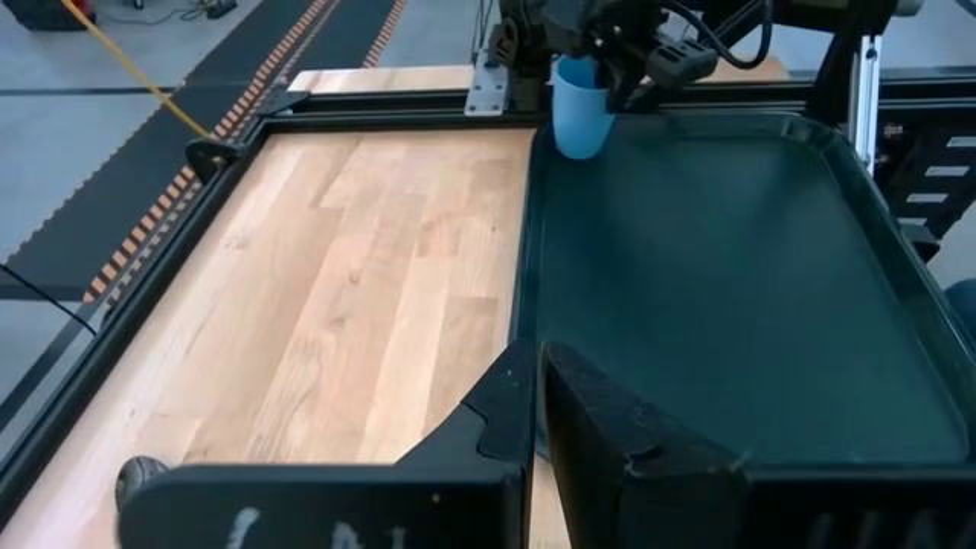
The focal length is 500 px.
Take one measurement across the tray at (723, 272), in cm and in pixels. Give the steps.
Actual span ≈ 35.2 cm
Opposite edges: (518, 284), (940, 291)
Span in pixels = √((940 - 518)² + (291 - 284)²) = 422 px
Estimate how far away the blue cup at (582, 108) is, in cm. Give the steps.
Actual span ≈ 5.9 cm
Opposite edges: (552, 108), (606, 108)
Span in pixels = 606 - 552 = 54 px
Distance from the camera = focal length · actual span / span in pixels = 500 · 5.9 / 54 = 54.6 cm
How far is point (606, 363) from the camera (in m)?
0.414
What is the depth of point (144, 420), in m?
0.416
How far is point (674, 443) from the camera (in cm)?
6.2
